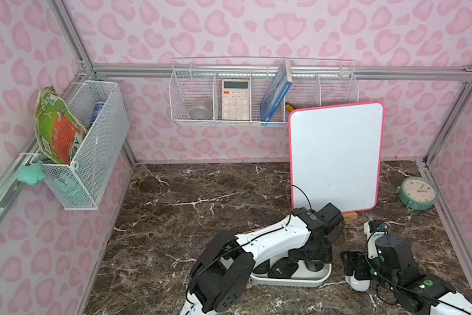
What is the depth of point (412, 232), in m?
1.021
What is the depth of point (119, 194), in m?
1.194
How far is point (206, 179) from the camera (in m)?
1.181
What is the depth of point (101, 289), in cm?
91.1
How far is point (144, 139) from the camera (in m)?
1.195
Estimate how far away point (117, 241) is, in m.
1.010
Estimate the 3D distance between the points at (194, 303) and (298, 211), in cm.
29.5
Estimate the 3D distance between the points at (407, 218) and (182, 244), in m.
0.759
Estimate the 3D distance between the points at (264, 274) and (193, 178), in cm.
47.4
